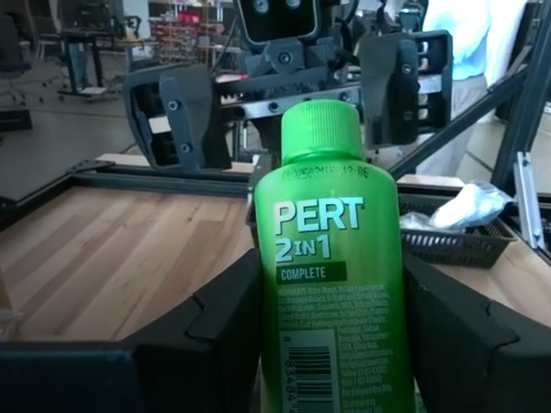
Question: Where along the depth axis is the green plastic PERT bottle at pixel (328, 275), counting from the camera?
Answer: I'd estimate 8.6 cm.

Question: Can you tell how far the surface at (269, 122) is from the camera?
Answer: It's roughly 22.9 cm from the lens.

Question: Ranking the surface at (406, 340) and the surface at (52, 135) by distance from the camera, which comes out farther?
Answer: The surface at (52, 135) sits farther back.

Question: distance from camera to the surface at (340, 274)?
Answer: 8.5 cm from the camera.

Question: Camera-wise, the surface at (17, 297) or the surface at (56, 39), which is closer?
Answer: Should be the surface at (17, 297).

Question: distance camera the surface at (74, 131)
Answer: About 392.6 cm from the camera.

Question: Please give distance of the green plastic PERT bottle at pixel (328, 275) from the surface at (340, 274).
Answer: approx 0.3 cm

